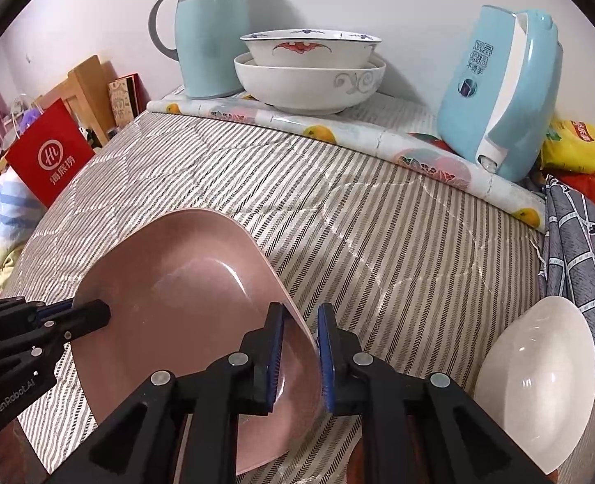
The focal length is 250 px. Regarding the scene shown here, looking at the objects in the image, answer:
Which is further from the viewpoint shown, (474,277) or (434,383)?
(474,277)

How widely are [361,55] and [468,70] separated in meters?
0.122

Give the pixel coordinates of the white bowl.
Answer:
(538, 386)

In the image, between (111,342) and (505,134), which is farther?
(505,134)

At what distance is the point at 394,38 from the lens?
269 millimetres

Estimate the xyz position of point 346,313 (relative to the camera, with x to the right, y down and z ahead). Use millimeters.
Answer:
(34, 49, 166)

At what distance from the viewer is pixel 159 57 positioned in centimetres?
44.8

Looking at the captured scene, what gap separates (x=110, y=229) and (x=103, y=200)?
0.062 meters

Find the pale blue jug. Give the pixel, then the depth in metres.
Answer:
(209, 48), 0.278 metres

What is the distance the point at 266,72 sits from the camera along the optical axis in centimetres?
21.8

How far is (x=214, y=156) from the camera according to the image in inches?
10.45

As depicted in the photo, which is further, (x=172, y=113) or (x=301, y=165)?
(x=172, y=113)

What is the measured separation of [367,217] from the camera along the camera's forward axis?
0.686ft

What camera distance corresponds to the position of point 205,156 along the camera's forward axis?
0.269m

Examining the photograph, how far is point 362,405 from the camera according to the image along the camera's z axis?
61 mm

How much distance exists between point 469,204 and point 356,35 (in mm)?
288

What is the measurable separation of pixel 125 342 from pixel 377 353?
170 millimetres

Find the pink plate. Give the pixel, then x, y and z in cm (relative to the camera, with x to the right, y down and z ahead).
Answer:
(180, 295), at (-7.6, 3.4, 15.1)

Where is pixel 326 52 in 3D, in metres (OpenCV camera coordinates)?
(0.029, -0.194, 0.206)

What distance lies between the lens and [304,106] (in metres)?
0.253
